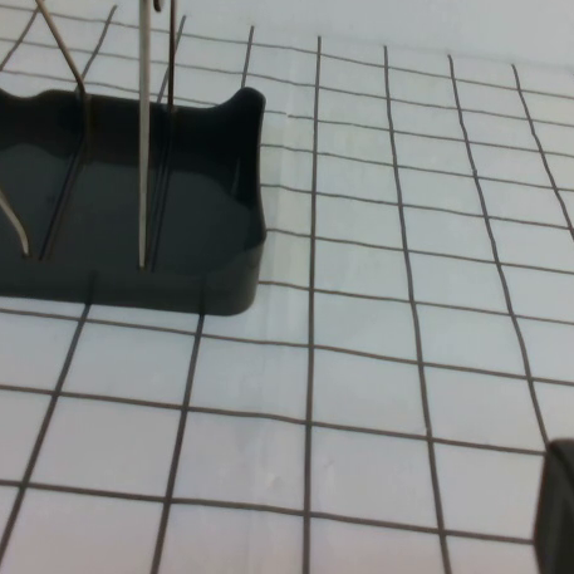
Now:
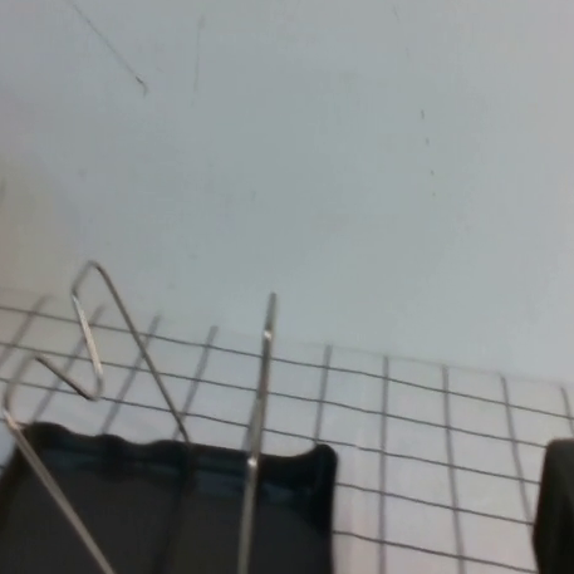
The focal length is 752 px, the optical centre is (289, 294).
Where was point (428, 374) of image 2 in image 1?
[367, 51]
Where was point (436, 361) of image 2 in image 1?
[376, 39]
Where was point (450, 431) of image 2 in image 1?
[390, 101]
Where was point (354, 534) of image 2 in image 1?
[283, 187]
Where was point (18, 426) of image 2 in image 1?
out of view
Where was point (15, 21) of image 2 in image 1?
out of view
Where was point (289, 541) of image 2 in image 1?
[209, 192]
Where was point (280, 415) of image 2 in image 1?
[197, 85]
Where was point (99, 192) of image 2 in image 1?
out of view
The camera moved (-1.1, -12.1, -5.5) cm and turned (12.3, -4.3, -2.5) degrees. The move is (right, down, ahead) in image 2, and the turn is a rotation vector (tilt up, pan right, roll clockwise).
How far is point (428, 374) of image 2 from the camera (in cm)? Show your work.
Match in image 1: (367, 51)
Lens distortion: small
Without the rotation = (367, 51) rotated by (-12.3, 4.3, 2.5) degrees = (427, 223)
Shift in y = 223 − 374 = -151 px
Pixels from centre = 223 − 294 = -71 px
Depth = (focal length × move down − pixels from centre × move ahead) ÷ shift = (752 × (-12.1) − (-71) × (-5.5)) ÷ (-151) = (-9099.2 − 390.5) ÷ (-151) = -9489.7 ÷ (-151) = 62.8 cm
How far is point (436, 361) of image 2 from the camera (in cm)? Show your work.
Match in image 1: (376, 39)
Lens distortion: small
Without the rotation = (376, 39) rotated by (-12.3, 4.3, 2.5) degrees = (436, 212)
Shift in y = 212 − 361 = -149 px
Pixels from centre = 212 − 294 = -82 px
Depth = (focal length × move down − pixels from centre × move ahead) ÷ shift = (752 × (-12.1) − (-82) × (-5.5)) ÷ (-149) = (-9099.2 − 451) ÷ (-149) = -9550.2 ÷ (-149) = 64.1 cm
